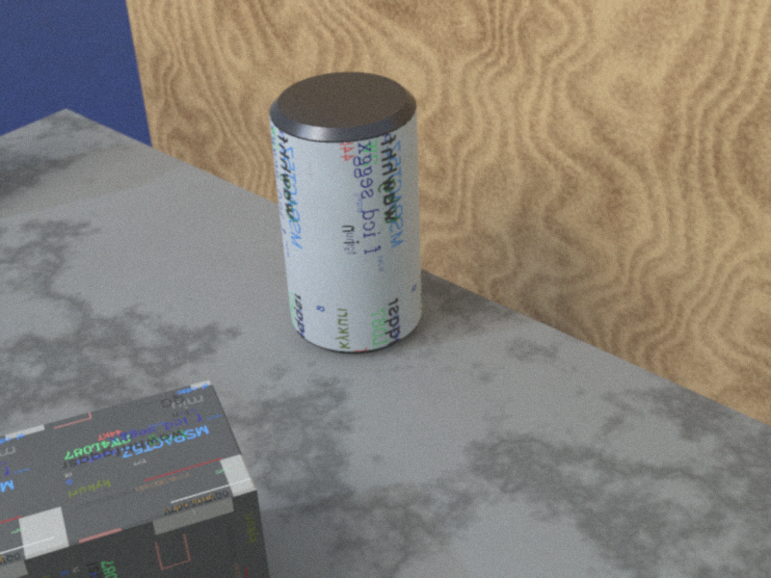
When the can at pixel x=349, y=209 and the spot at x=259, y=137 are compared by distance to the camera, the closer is the can at pixel x=349, y=209.
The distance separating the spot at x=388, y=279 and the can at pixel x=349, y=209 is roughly 2 in.
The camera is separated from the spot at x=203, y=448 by 15 in.
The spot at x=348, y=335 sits 21 in from the camera.
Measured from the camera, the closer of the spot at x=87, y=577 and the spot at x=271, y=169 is the spot at x=87, y=577.
